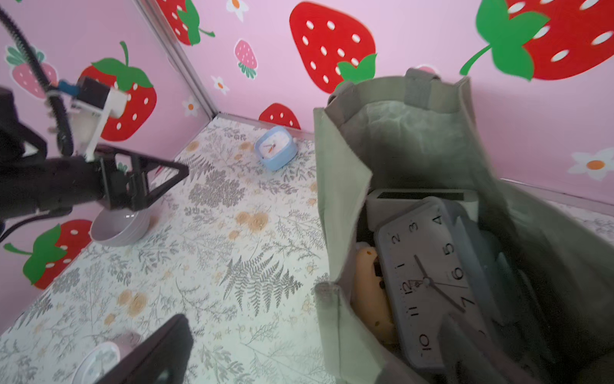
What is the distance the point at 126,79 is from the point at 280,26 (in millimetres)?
433

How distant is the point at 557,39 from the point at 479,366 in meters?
0.413

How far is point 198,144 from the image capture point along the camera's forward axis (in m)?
0.763

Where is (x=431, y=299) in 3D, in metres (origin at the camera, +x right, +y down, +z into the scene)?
(0.123, 0.098, 0.252)

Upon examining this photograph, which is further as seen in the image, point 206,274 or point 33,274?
point 33,274

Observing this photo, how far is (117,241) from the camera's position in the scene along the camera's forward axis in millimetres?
548

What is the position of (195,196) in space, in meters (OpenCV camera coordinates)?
(-0.272, 0.009, 0.639)

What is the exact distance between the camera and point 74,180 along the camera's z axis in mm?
275

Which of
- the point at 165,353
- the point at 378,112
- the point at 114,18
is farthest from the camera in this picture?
the point at 114,18

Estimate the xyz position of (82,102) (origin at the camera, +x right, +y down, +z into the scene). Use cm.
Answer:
(-22.5, -8.5, 26.3)

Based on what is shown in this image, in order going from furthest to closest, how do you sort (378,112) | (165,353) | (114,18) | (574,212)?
(114,18)
(574,212)
(378,112)
(165,353)

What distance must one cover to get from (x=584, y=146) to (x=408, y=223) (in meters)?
0.325

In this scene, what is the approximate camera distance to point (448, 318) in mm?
92

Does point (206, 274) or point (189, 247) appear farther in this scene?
point (189, 247)

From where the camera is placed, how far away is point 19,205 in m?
0.247

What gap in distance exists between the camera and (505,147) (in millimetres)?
437

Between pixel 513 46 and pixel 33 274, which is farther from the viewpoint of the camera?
pixel 33 274

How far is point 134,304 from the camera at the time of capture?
0.509 metres

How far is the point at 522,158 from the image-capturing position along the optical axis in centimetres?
43.4

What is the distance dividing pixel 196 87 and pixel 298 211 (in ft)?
1.762

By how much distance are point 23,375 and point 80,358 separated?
0.367 feet

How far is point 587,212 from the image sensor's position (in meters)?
0.397

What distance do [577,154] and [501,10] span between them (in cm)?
24.3
